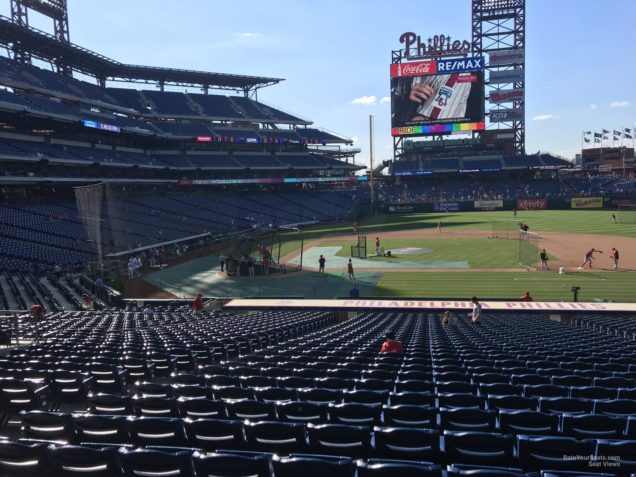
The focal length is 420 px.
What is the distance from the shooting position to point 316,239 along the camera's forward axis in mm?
51750

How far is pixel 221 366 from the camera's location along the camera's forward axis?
8.69 meters

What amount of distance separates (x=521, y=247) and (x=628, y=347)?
2456 cm

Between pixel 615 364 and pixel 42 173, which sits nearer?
pixel 615 364

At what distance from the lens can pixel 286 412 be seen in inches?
217

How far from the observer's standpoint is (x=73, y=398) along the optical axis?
7.14 meters

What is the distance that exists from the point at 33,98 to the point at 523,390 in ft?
180

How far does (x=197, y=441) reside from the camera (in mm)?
4832

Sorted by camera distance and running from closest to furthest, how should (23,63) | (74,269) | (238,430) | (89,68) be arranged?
(238,430) < (74,269) < (23,63) < (89,68)

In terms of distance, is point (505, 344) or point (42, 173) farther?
point (42, 173)

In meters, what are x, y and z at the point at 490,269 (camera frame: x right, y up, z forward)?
(12.43, -2.26, 30.28)

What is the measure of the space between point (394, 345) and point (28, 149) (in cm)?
5050

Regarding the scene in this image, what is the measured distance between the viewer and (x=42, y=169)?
47906 millimetres

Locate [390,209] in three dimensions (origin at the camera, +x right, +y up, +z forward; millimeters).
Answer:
(12934, 5131, 75062)

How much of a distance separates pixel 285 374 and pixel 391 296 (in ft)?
56.9

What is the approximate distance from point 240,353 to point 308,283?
18.1m

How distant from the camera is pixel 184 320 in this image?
60.2ft

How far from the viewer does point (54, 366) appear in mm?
8062

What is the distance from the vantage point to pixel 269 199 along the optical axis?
249 ft

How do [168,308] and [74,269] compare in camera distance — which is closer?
[168,308]

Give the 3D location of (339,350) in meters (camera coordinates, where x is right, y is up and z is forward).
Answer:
(0.51, -2.61, 9.80)

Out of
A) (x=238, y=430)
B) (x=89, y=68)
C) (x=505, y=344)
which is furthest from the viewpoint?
(x=89, y=68)

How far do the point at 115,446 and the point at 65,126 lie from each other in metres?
58.2
